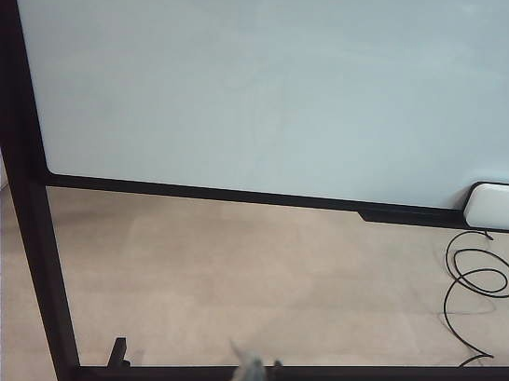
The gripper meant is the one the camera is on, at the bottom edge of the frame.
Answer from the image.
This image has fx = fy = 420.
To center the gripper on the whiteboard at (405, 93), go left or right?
Right

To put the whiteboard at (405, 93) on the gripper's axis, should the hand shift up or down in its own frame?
Down

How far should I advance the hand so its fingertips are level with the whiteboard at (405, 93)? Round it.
Roughly 42cm

